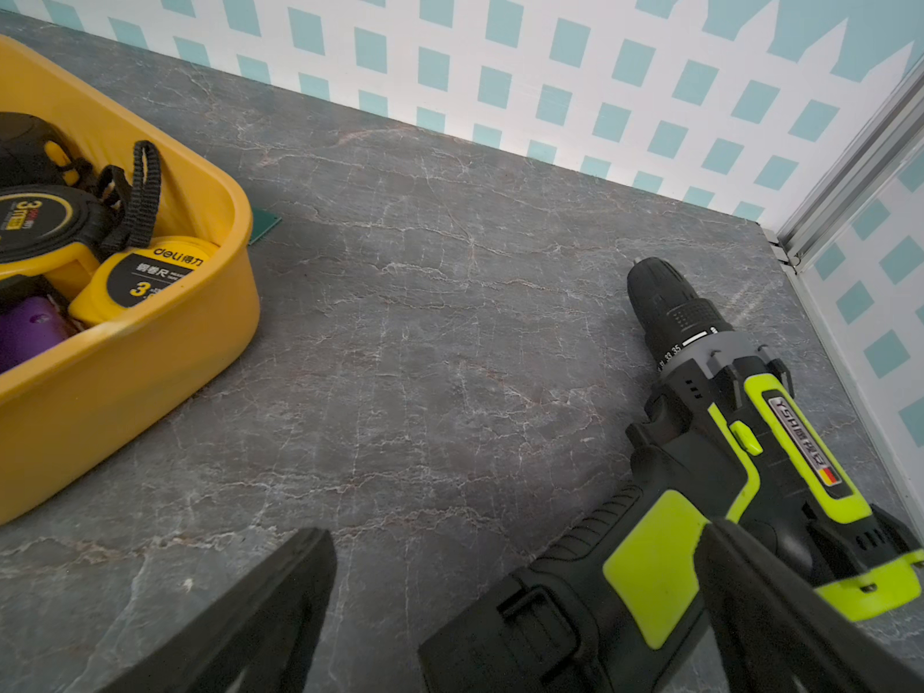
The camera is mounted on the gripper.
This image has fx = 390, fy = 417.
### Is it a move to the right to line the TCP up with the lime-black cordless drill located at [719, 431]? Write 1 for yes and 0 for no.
1

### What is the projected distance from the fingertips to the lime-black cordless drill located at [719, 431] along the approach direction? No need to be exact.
approx. 8 centimeters

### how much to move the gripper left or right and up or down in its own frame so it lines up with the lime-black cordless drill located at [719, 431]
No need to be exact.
right 9 centimeters, down 3 centimeters

